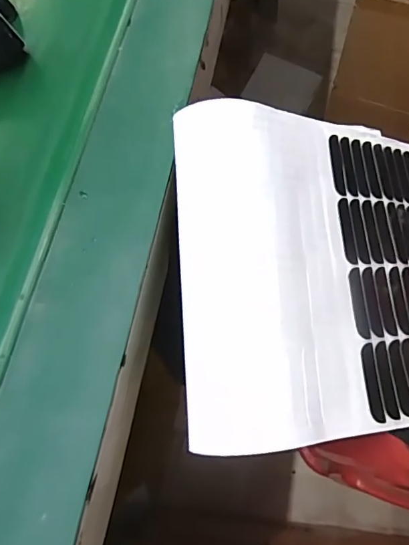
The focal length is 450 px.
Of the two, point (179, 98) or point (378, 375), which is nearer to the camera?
point (378, 375)

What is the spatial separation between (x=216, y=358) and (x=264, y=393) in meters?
0.03

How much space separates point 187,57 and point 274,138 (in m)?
0.09

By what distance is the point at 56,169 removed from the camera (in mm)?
267

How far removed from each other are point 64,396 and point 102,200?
98mm

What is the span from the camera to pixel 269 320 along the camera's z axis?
21.0 cm

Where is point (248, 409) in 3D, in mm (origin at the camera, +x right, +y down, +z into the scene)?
(21, 57, 204)

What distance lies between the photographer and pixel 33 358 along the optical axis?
0.740 ft

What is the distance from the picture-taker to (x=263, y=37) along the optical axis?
3.682 ft

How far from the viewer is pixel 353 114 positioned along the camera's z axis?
64.4 centimetres

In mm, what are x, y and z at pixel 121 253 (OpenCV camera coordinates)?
(-42, -13, 240)

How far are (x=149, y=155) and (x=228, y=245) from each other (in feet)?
0.27

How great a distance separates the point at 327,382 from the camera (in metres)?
0.22

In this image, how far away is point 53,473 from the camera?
21.4cm

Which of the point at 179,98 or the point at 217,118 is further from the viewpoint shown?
the point at 179,98

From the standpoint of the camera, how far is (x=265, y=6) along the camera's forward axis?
42.28 inches

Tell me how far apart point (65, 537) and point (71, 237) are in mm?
131

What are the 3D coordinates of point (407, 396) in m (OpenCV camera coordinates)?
(0.104, 0.061, 0.227)

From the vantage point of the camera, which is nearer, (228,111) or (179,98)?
(228,111)

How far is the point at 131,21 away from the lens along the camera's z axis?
0.29 m
